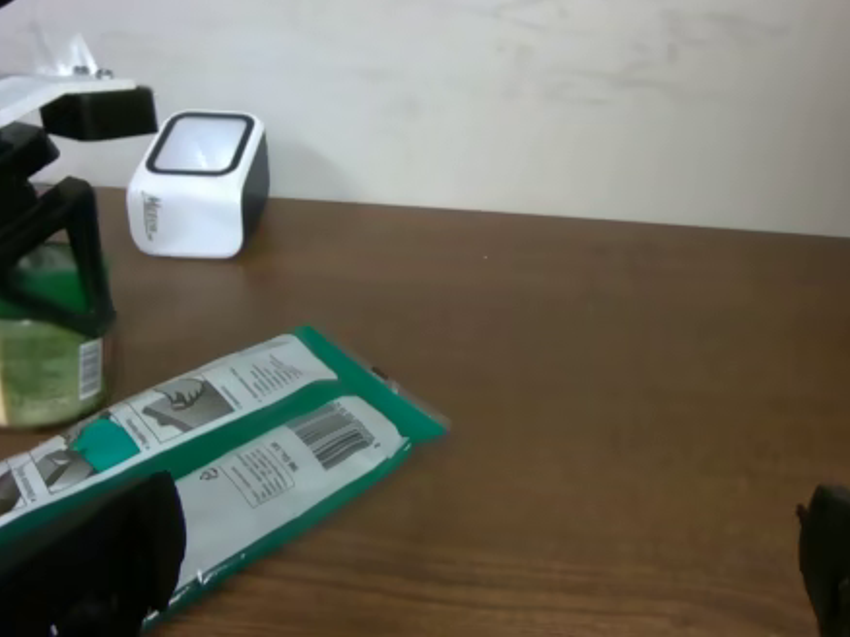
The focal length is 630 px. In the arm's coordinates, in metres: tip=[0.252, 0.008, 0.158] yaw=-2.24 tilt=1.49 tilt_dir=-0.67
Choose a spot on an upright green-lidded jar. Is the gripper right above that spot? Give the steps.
Upright green-lidded jar: at (26, 375)
Going straight down, the gripper lands: below the image
Gap right in the image ≈ -0.210 m
Gap up in the image ≈ 0.170 m
Image right, in the arm's axes = (cos(yaw), sin(yaw)) = (cos(-2.24), sin(-2.24)) = (-0.620, -0.784)
Image up, in the arm's axes = (-sin(yaw), cos(yaw)) = (0.784, -0.620)
Move = gap right · image right + gap up · image up = -0.210 · (-0.620, -0.784) + 0.170 · (0.784, -0.620) = (0.263, 0.059) m
New position = tip + move = (0.252, 0.008) + (0.263, 0.059) = (0.515, 0.067) m
Distance to move = √(0.263² + 0.059²) = 0.270 m
Lined up (within 0.02 m)? 0.270 ≥ 0.02, so no
